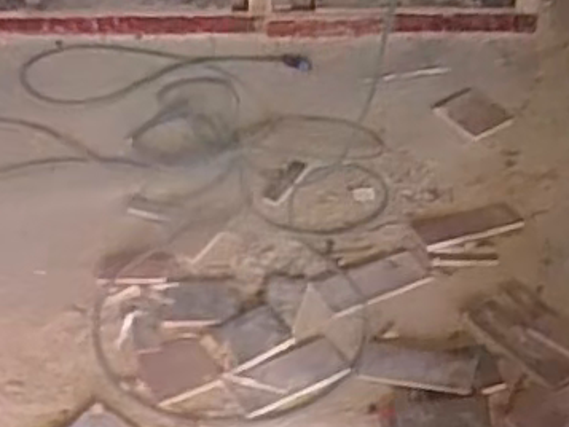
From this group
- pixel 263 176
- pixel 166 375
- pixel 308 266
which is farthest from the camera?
pixel 263 176

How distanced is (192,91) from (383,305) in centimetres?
101.0

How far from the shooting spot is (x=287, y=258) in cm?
226.9

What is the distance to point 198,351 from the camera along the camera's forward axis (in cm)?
206.6

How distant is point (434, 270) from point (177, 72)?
108.1 centimetres

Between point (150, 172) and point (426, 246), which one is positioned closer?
point (426, 246)

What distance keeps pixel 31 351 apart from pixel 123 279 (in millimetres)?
249

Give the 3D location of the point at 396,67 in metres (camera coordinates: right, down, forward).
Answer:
(0.329, -0.430, 2.911)

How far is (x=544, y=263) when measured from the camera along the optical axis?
223.7 cm

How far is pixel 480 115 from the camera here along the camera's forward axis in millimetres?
2764

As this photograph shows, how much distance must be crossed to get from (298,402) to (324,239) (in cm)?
47.6

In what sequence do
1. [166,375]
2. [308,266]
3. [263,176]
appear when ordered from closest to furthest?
[166,375] → [308,266] → [263,176]

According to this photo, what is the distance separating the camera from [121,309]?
85.09 inches

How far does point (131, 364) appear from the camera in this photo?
2070 mm

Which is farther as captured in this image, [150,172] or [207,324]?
[150,172]

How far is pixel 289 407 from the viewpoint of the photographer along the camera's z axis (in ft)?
6.328

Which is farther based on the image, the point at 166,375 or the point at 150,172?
the point at 150,172

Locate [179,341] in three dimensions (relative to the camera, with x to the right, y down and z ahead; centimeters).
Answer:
(-22.1, 27.0, 210.0)

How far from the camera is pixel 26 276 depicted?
7.251ft

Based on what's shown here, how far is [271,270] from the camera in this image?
2.253 m

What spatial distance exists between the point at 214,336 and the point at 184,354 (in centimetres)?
7.3

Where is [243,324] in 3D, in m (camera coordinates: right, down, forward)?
(-0.088, 0.235, 2.109)

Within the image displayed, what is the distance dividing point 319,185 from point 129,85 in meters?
0.778
